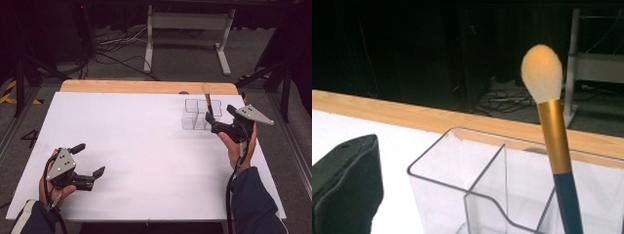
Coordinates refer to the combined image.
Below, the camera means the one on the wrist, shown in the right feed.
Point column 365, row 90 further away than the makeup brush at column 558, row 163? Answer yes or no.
yes
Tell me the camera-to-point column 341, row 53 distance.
approx. 147.8 centimetres
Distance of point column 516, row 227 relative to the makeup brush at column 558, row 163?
approx. 4.8 centimetres
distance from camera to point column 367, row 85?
approx. 154.0 centimetres
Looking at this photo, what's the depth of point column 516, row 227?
approx. 15.7 centimetres
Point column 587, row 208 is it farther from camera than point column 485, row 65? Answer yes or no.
no
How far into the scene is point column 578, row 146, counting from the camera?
approx. 38.2 centimetres
